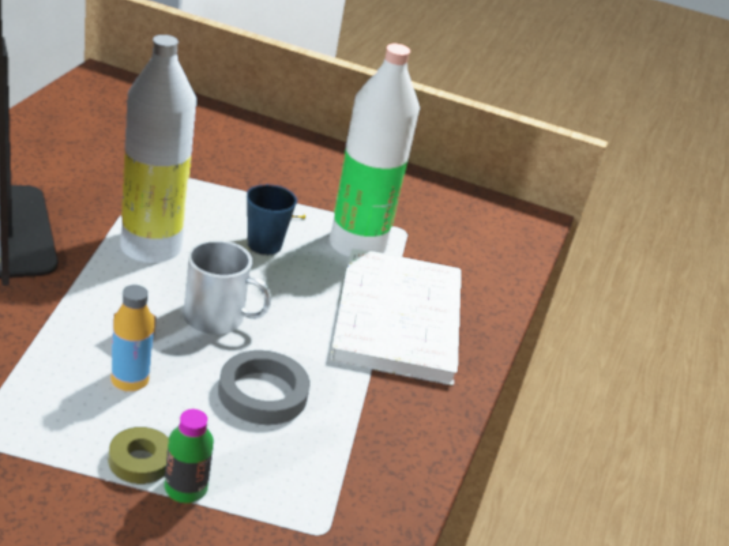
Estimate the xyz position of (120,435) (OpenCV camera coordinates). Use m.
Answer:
(-0.271, 0.180, 1.186)

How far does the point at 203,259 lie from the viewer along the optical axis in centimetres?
140.5

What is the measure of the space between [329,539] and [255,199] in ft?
1.898

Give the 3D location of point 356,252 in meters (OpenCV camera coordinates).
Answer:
(-0.012, -0.029, 1.559)

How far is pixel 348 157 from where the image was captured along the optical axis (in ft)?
4.987

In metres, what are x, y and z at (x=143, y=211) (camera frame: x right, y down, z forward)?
(-0.297, -0.083, 1.443)

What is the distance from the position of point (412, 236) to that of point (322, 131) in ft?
1.062

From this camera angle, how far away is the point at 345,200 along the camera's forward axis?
5.078ft

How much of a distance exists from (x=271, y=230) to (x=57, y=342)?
352 millimetres

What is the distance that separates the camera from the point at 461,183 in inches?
71.93

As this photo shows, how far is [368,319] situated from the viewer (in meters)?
1.434

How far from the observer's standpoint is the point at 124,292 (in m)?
1.213

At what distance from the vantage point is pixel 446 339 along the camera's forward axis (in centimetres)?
142.8

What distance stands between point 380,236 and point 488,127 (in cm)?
32.3

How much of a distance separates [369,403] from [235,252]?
0.874ft

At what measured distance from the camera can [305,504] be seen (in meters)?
1.177

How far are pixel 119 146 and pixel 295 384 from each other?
0.625m

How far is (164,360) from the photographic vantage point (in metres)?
1.329
